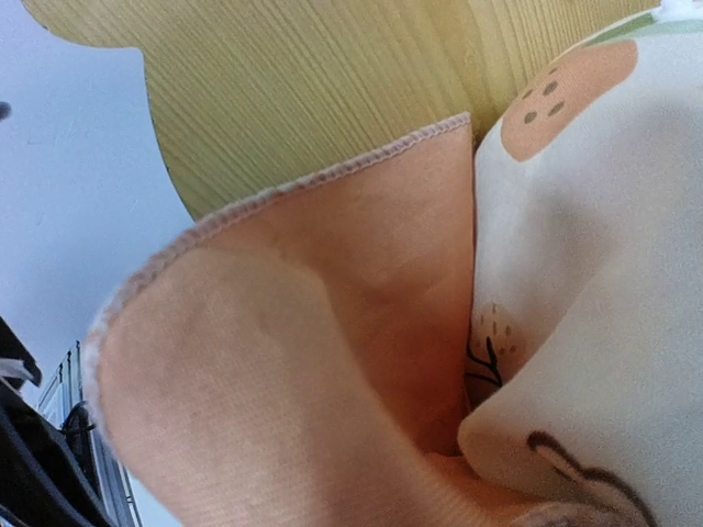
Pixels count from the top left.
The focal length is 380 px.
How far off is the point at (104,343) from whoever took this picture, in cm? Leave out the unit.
5.1
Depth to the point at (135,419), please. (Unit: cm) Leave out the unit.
5.0
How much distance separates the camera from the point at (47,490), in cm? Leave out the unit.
6.6
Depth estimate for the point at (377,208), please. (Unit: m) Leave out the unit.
0.082
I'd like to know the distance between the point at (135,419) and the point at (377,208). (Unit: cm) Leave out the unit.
6.3
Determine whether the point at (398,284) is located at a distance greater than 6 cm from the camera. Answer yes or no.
yes
